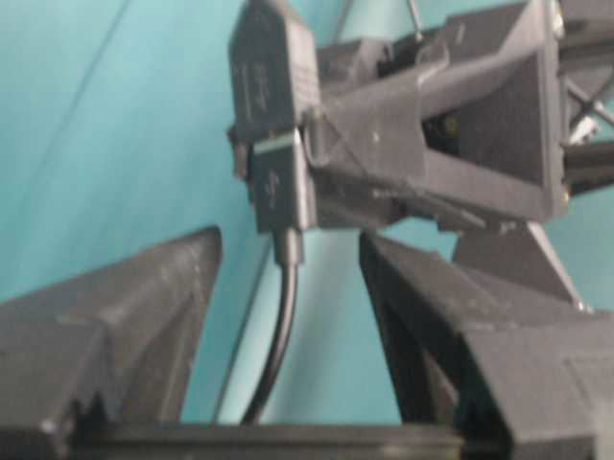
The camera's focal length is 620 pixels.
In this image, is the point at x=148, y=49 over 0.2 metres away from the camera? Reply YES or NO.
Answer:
YES.
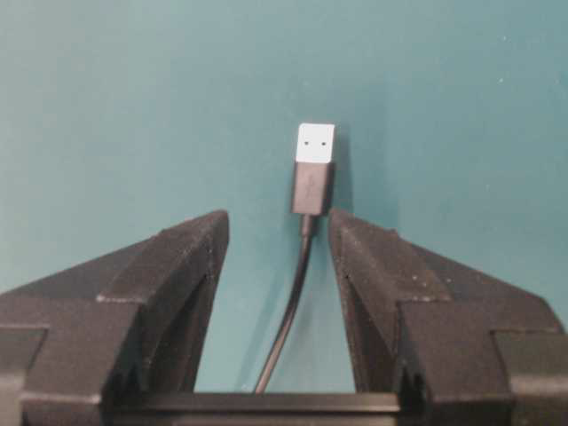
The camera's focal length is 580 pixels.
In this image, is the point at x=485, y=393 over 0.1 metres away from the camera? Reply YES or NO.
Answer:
NO.
